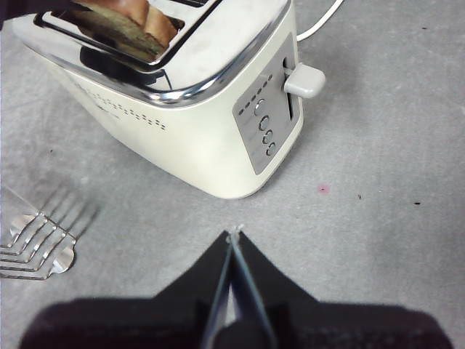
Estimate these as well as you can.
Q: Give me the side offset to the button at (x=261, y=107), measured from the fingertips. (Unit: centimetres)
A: right by 1.9
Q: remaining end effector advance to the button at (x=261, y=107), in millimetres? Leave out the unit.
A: 152
